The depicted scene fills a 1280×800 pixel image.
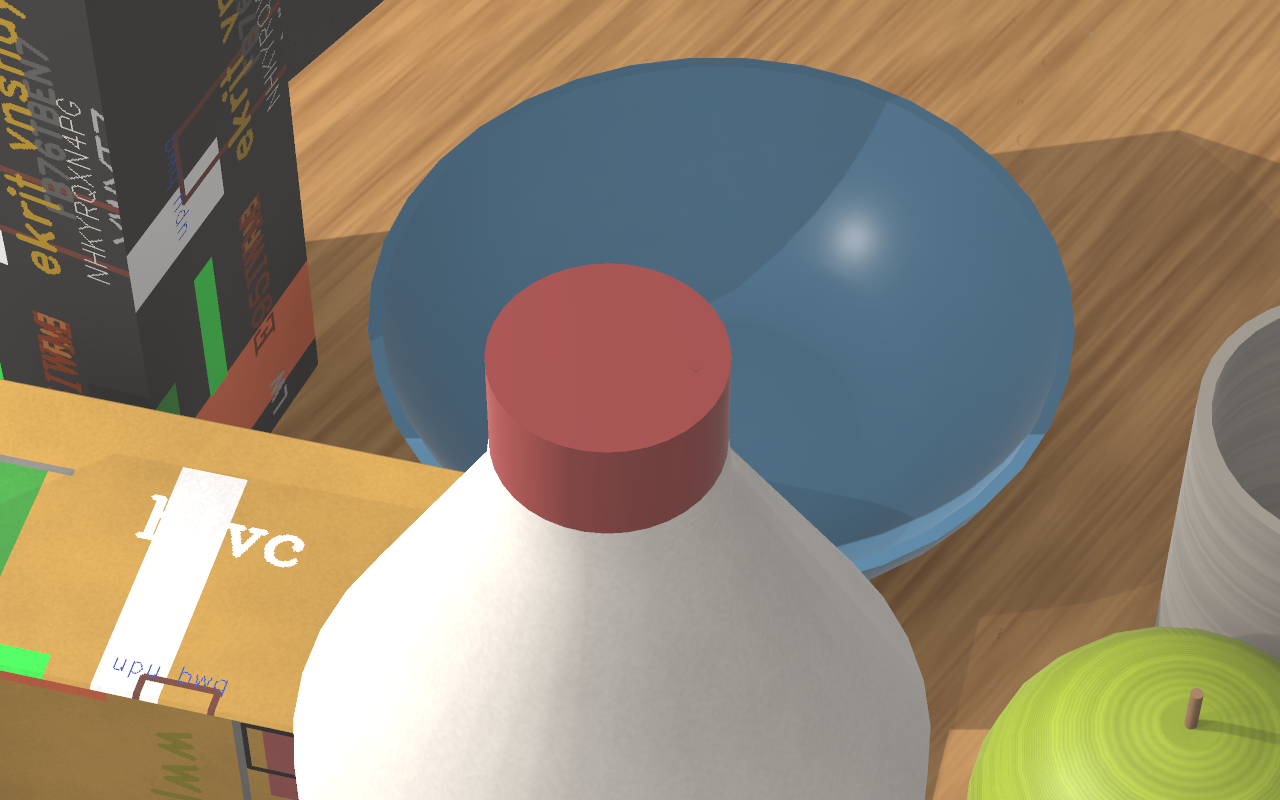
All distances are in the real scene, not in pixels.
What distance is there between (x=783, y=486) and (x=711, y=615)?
36.2 cm

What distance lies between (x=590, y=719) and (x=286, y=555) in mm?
268

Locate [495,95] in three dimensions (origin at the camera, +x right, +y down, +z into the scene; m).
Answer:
(-0.036, -0.076, 0.900)

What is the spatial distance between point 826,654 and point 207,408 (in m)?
0.340

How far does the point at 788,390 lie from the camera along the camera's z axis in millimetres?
834

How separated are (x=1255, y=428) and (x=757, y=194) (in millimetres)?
140

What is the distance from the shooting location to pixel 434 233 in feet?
2.689

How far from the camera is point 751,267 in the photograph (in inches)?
33.56

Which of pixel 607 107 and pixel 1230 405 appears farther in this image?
pixel 607 107

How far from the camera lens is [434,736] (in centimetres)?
46.7

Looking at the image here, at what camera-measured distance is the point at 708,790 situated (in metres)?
0.463

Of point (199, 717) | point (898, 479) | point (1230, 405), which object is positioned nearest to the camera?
point (199, 717)

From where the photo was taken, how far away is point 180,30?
713 mm

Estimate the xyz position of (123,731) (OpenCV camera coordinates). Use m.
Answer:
(-0.101, 0.065, 0.706)

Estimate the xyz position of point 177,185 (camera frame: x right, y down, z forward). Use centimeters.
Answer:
(-9.4, -4.4, 73.7)

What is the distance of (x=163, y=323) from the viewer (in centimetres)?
75.3

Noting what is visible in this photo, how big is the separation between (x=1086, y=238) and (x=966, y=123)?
4.7 centimetres

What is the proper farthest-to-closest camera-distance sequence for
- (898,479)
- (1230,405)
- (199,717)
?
(898,479) > (1230,405) > (199,717)

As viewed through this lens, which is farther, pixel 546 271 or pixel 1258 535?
pixel 546 271

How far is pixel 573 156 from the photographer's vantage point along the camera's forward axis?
842mm

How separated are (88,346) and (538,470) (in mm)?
336

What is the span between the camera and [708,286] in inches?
33.57
